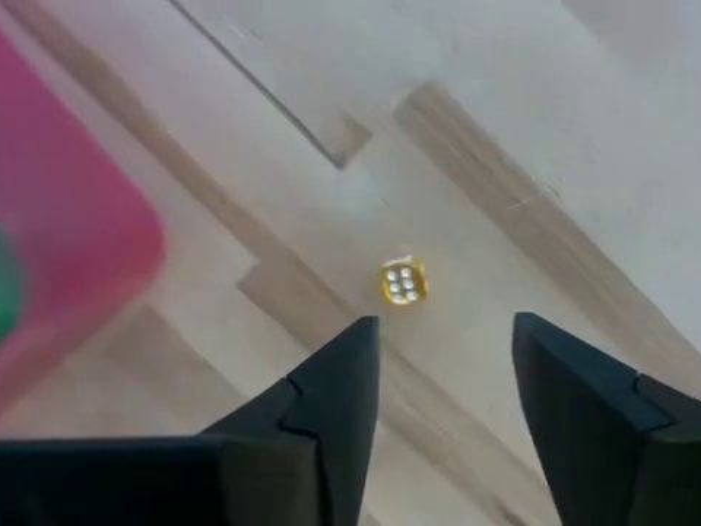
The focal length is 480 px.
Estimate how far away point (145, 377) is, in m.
0.18
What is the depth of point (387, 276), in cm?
16.4
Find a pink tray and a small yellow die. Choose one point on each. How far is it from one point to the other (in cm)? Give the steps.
Pink tray: at (28, 162), depth ≈ 17.4 cm
Small yellow die: at (405, 287), depth ≈ 16.4 cm
Difference in the image plane ≈ 14.6 cm
Depth difference = 17.4 − 16.4 = 1.0 cm
Straight-line distance = √(difference in the image plane² + depth difference²) = √(14.6² + 1.0²) = 14.6 cm
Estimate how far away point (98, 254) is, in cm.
17.7
